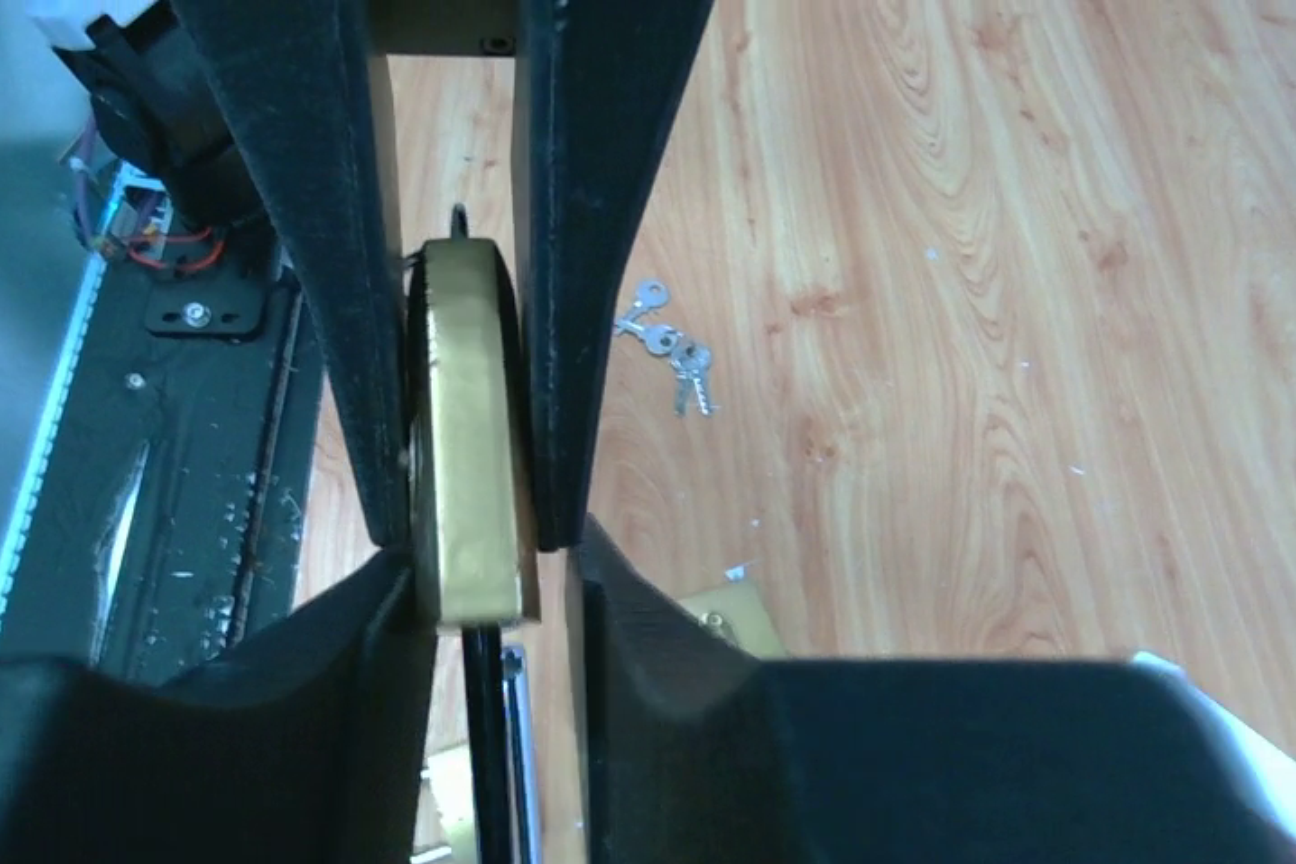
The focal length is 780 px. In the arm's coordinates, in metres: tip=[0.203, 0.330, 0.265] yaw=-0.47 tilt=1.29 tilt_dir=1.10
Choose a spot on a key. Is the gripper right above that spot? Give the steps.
Key: pixel (654, 293)
Spot straight below the gripper: (507, 530)
Offset right in the image ≈ 0.080 m
Offset up in the image ≈ 0.218 m
Image right, in the arm's axes = (cos(yaw), sin(yaw)) = (cos(-0.47), sin(-0.47)) = (0.892, -0.453)
Image up, in the arm's axes = (-sin(yaw), cos(yaw)) = (0.453, 0.892)
Move = offset right × image right + offset up × image up = 0.080 × (0.892, -0.453) + 0.218 × (0.453, 0.892) = (0.170, 0.158) m
New position = tip + move = (0.203, 0.330) + (0.170, 0.158) = (0.373, 0.488) m
Length of the move = √(0.170² + 0.158²) = 0.232 m
Lined up (within 0.02 m)? 0.232 ≥ 0.02, so no
